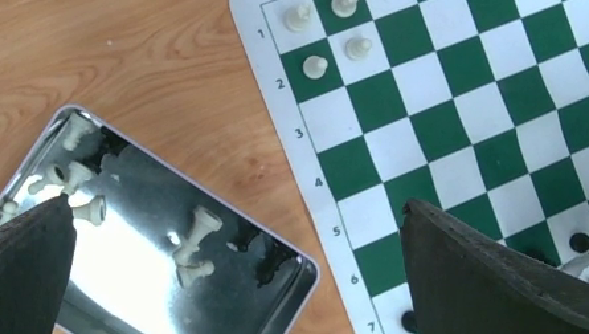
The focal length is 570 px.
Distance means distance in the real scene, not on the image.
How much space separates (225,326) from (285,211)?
0.09 metres

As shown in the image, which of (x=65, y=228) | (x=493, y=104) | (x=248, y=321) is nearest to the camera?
(x=65, y=228)

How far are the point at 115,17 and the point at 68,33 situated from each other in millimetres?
34

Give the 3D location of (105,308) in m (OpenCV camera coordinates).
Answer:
(-0.127, 0.094, 0.378)

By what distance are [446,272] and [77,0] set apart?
334mm

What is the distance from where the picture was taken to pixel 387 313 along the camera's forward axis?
42.2 cm

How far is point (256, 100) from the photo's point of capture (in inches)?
15.73

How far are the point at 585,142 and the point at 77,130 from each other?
37.5cm

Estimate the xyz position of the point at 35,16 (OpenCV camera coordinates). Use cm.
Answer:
(-17.4, -10.1, 36.5)

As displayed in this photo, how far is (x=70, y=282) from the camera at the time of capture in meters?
0.37

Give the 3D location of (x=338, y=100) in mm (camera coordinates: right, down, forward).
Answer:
(30, -48, 411)

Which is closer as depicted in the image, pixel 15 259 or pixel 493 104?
pixel 15 259

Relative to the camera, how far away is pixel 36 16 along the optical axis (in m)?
0.36

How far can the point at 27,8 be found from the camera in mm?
364

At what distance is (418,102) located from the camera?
42.4cm

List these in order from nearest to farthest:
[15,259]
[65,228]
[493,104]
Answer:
[15,259] < [65,228] < [493,104]

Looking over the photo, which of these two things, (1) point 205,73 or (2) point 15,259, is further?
(1) point 205,73

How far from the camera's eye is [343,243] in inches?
16.28

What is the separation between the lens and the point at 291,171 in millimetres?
406

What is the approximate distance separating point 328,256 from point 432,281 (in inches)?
11.15

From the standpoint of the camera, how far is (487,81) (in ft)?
1.43

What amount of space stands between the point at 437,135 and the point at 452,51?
0.06m

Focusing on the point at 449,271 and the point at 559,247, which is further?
the point at 559,247
